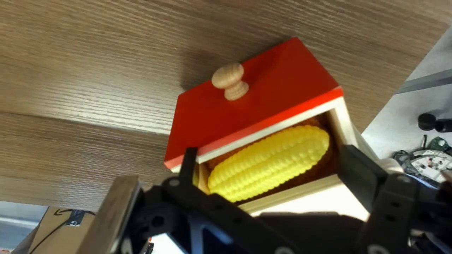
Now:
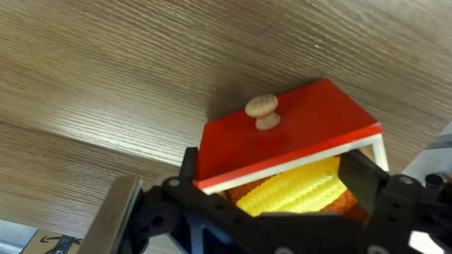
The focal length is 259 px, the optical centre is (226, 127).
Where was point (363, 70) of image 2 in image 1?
[328, 11]
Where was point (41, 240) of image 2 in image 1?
[55, 214]
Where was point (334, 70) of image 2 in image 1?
[298, 15]
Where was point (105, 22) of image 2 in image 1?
out of view
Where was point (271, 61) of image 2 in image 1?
[229, 12]
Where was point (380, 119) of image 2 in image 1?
[351, 63]
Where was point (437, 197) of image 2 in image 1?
on the gripper
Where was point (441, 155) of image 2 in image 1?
[434, 93]
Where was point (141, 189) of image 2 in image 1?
on the gripper
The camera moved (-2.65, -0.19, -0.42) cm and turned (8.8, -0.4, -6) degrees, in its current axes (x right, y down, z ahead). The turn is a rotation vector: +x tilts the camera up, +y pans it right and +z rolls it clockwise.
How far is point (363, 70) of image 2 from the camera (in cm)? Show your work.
Match in image 1: (328, 11)
Lens distortion: small
With the camera's turn undone = (328, 11) rotated by (-8.8, 0.4, 6) degrees = (334, 66)
Shift in x = 334 − 363 = -29 px
Pixels from centre = 334 − 226 = 108 px
Depth = (focal length × move right − pixels from centre × move ahead) ÷ shift = (259 × (-2.65) − 108 × (-0.42)) ÷ (-29) = (-686.35 − (-45.36)) ÷ (-29) = -640.99 ÷ (-29) = 22.1 cm
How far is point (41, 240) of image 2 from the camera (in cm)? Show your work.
Match in image 1: (55, 214)
Lens distortion: small
With the camera's turn undone = (55, 214) rotated by (-8.8, 0.4, 6) degrees = (36, 240)
Shift in x = 36 − 41 = -5 px, too small to triangulate
Depth by eye ≈ 144.0 cm
